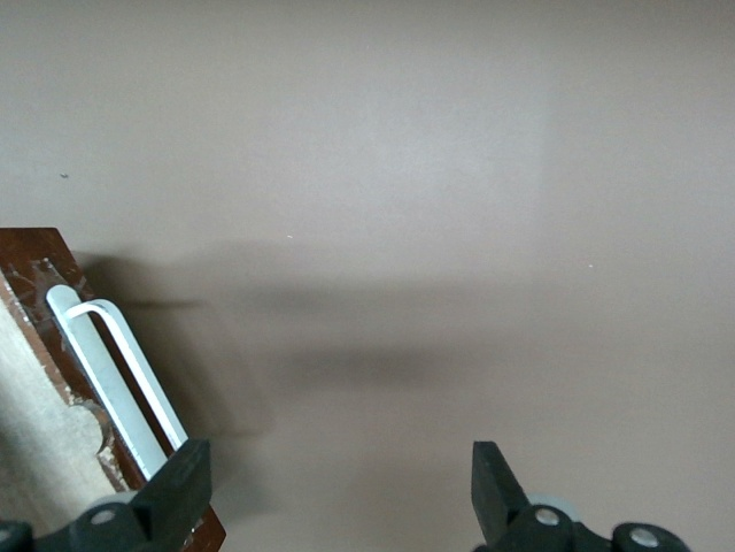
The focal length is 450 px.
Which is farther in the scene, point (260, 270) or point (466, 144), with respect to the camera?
point (260, 270)

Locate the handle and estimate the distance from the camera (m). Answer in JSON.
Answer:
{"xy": [115, 380], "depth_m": 0.373}

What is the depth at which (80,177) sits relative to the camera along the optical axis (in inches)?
19.44

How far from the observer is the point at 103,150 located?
19.18 inches

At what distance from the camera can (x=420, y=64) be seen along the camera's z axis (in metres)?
0.459

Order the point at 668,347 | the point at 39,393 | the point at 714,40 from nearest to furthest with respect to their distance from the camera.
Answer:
the point at 39,393 < the point at 714,40 < the point at 668,347

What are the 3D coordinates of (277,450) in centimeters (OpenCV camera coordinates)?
(-11.5, 20.6, 54.7)

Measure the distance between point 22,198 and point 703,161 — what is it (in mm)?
745

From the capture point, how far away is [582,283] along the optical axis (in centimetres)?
49.4

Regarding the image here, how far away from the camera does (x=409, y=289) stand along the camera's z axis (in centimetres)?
50.3

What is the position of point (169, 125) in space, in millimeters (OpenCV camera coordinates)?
(-218, -169, 480)

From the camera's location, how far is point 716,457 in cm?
52.6

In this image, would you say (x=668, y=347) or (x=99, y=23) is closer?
(x=99, y=23)

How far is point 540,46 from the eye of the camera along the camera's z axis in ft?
1.480

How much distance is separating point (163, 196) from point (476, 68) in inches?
14.30

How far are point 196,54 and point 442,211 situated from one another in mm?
308

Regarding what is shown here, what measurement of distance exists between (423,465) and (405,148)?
14.66 inches

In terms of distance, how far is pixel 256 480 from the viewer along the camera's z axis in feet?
1.822
